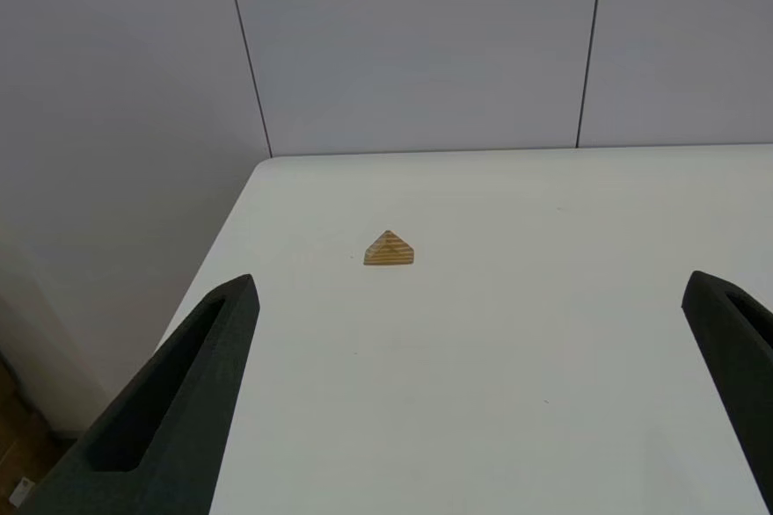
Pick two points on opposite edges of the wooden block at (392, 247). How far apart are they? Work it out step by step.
Actual size: about 4.3 cm
Edge pixels: (368, 247), (412, 247)
Apparent size = 412 - 368 = 44 px
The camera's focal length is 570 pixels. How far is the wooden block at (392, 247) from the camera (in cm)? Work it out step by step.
Distance from the camera = focal length * actual size / apparent size = 570 * 4.3 / 44 = 55.7 cm
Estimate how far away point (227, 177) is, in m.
0.76
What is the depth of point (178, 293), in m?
0.90
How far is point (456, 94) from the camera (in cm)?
68.5
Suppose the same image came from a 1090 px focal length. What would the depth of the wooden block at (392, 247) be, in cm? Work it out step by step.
Distance from the camera = focal length * actual size / apparent size = 1090 * 4.3 / 44 = 106.5 cm
